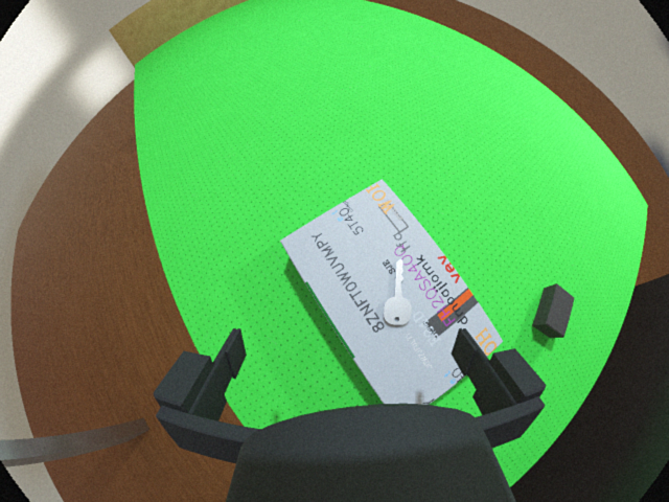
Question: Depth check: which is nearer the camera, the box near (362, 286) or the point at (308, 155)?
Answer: The box near (362, 286)

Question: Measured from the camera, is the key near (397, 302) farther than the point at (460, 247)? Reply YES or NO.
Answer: NO

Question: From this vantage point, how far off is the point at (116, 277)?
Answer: ~108.1cm

